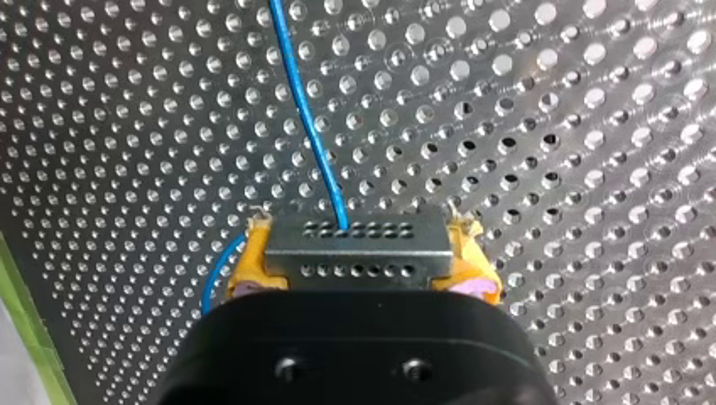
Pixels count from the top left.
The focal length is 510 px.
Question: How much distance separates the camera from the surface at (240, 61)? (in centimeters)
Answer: 31.8

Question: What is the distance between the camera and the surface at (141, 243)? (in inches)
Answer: 16.4

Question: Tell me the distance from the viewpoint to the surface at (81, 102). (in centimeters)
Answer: 37.3

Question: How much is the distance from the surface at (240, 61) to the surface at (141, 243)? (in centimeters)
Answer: 18.6

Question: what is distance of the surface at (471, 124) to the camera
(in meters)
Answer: 0.285

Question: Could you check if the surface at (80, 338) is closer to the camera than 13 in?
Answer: no

